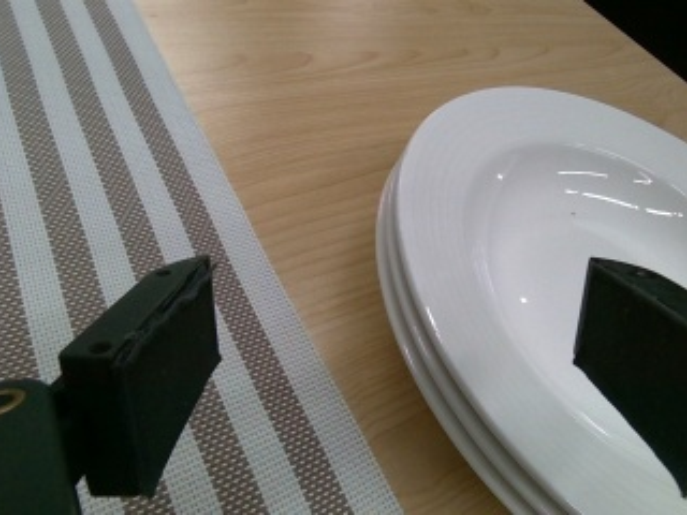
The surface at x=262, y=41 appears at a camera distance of 11.0 inches.
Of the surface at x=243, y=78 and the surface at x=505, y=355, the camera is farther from the surface at x=243, y=78.
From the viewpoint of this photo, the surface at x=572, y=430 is 4.8 inches away.
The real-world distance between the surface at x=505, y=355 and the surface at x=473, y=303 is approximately 0.7 inches.
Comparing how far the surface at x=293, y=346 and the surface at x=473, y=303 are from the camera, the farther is the surface at x=293, y=346.
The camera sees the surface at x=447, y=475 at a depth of 6.1 inches.
